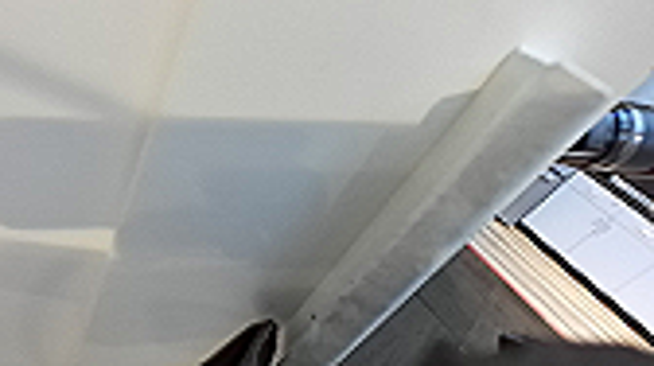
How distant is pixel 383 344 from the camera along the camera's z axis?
1450 mm

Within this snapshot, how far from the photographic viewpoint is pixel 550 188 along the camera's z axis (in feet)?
10.219

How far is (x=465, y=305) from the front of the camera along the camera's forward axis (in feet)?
6.384

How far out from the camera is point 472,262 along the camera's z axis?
238.6 centimetres

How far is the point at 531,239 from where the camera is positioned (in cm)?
327.4

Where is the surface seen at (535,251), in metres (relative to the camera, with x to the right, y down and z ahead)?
(1.927, 0.530, 3.145)

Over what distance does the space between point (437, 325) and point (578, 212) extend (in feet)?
7.428

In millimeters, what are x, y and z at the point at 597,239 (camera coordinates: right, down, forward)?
(2413, 411, 3039)

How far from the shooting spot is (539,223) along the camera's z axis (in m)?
3.245

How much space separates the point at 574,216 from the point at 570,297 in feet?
2.618

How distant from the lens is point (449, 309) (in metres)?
1.853

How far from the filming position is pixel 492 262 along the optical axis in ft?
8.285

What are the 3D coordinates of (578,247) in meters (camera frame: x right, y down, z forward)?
(2.293, 0.490, 3.109)

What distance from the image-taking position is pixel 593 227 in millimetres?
3048
